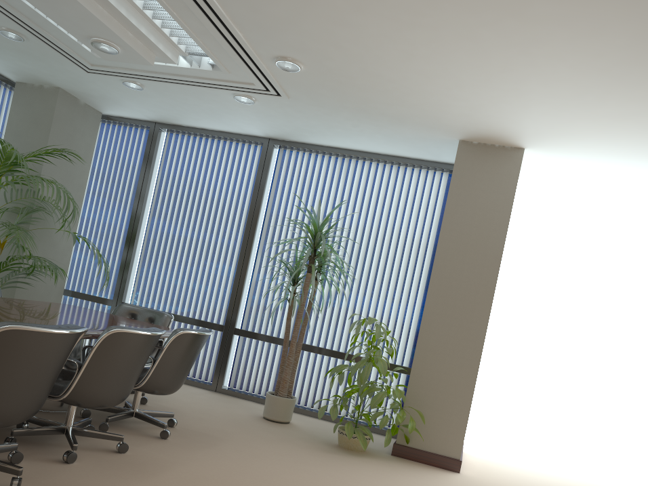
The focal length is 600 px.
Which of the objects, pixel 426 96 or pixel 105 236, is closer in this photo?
pixel 426 96

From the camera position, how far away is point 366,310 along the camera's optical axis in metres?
6.67

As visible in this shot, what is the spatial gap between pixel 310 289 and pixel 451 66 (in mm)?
3322

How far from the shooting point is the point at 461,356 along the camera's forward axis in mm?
5437

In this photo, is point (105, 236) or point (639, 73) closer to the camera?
point (639, 73)

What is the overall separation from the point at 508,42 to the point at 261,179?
3.84 meters

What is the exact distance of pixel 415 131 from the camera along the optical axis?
19.0 feet

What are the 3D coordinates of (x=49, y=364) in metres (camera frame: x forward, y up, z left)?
(2.95, -0.60, 1.37)

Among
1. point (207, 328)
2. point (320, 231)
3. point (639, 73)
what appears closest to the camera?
point (639, 73)

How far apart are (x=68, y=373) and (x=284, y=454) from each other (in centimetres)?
175

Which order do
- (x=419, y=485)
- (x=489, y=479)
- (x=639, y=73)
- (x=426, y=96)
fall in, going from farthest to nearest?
(x=489, y=479), (x=426, y=96), (x=419, y=485), (x=639, y=73)

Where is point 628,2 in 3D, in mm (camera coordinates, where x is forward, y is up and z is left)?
(3135, 1205, -1535)

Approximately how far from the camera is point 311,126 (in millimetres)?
6363

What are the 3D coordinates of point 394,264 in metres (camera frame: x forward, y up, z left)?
(6.74, -0.25, -0.79)

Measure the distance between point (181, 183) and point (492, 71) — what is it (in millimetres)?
4416

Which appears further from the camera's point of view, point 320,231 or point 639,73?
point 320,231

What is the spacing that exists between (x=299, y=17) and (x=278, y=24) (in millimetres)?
213

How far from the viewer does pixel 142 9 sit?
4492 millimetres

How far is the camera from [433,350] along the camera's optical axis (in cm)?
551

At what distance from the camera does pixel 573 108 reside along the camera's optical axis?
4.51 m

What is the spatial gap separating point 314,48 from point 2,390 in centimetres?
307

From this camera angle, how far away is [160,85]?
6.12 meters

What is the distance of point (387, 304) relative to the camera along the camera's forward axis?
21.8 ft
